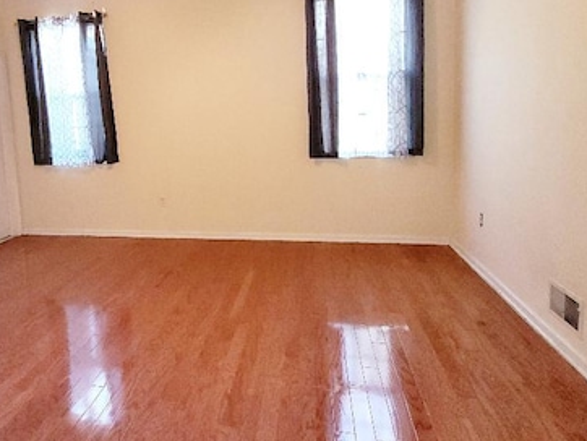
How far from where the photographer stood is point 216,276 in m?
3.17

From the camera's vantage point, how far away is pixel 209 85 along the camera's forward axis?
3731 millimetres

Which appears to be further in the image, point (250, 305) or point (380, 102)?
point (380, 102)

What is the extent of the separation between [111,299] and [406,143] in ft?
8.97

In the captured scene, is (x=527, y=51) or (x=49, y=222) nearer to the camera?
(x=527, y=51)

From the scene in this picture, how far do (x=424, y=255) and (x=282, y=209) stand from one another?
1.25 m

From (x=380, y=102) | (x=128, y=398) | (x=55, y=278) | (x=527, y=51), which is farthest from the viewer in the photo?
(x=380, y=102)

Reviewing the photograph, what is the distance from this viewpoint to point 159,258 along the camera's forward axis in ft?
11.6

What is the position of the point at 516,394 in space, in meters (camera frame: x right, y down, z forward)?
(0.87, 0.68, 2.03)

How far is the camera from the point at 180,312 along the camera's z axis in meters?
2.59

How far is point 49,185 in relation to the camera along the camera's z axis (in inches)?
160

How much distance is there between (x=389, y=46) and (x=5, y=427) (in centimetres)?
363

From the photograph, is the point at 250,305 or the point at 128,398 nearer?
the point at 128,398

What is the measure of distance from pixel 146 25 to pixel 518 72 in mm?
3092

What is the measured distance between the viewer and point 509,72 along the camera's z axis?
264cm

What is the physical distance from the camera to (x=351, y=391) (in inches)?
77.7

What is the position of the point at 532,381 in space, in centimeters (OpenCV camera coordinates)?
(98, 66, 213)

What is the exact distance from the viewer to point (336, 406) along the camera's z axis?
6.16 ft

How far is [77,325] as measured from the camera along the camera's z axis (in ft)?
7.83

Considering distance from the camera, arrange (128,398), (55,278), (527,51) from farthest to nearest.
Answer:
(55,278) → (527,51) → (128,398)

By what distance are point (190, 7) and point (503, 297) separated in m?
3.40

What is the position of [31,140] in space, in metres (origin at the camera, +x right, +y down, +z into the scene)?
(-2.86, -0.87, 3.90)

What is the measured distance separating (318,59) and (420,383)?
104 inches
